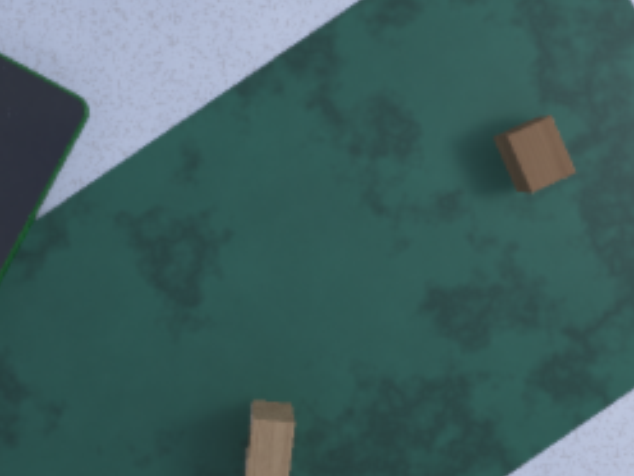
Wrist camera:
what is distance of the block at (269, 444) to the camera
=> Maybe 39.7 centimeters.
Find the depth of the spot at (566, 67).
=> 42.1 centimeters from the camera.
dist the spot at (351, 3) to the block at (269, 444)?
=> About 25.6 centimeters, straight-line.
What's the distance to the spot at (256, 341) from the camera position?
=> Around 42.2 centimeters.
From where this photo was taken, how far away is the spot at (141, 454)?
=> About 42.2 centimeters.
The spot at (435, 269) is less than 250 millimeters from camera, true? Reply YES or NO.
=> NO
